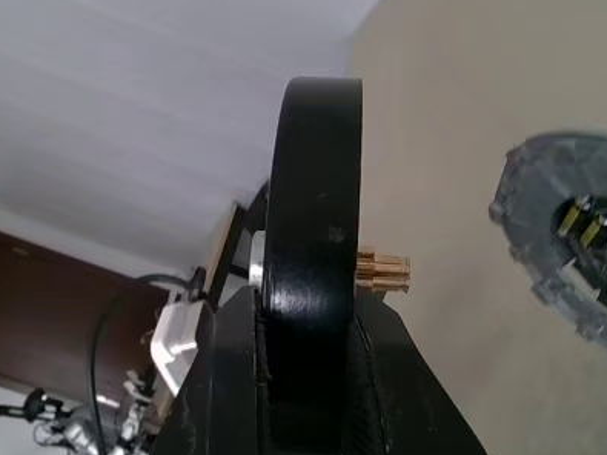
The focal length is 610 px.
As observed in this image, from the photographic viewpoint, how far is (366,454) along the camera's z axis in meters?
0.07

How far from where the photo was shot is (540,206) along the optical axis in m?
0.18

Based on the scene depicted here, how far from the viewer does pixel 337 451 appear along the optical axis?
91mm

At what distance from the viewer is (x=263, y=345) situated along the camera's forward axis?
0.271 ft

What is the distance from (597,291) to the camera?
183 mm

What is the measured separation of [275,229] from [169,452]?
0.04 meters

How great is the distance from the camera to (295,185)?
92 millimetres

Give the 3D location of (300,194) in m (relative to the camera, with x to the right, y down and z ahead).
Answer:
(-0.001, -0.005, 0.091)

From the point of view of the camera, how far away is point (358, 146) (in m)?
0.10

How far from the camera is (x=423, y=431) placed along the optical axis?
7.0 centimetres

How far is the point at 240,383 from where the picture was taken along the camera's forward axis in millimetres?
73

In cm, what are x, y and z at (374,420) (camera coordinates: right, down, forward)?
(0.8, 2.2, 7.1)

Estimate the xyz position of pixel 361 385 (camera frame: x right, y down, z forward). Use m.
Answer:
(0.007, 0.019, 0.077)
